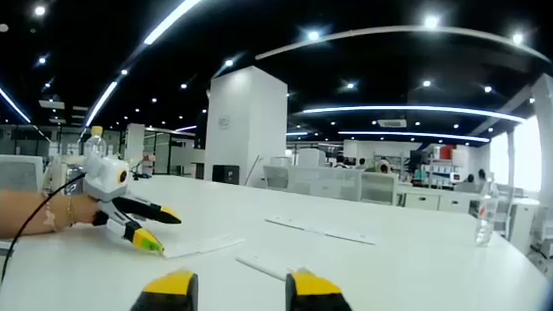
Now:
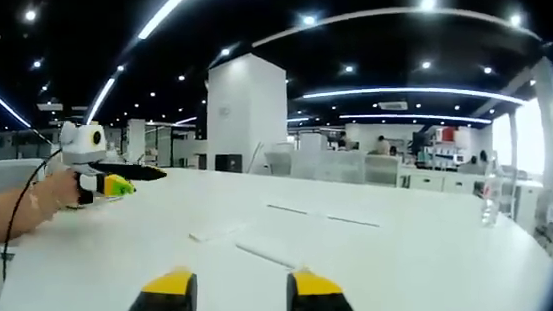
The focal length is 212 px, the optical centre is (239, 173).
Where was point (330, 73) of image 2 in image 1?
[331, 89]
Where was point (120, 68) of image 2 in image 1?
[124, 72]
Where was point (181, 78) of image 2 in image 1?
[183, 86]
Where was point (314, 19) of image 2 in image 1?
[318, 35]
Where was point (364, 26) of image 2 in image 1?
[367, 43]
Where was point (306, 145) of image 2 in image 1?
[304, 160]
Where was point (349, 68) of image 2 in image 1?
[350, 85]
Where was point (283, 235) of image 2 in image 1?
[280, 250]
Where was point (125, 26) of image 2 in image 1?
[131, 30]
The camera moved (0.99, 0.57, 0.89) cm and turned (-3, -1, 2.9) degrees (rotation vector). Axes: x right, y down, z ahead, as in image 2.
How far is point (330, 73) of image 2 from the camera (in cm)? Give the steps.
Same point in image 1: (331, 89)
Lens distortion: too large to triangulate
Estimated depth ≈ 390.9 cm
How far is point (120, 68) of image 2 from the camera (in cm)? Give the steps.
Same point in image 1: (124, 72)
Lens distortion: too large to triangulate
Estimated depth ≈ 321.9 cm
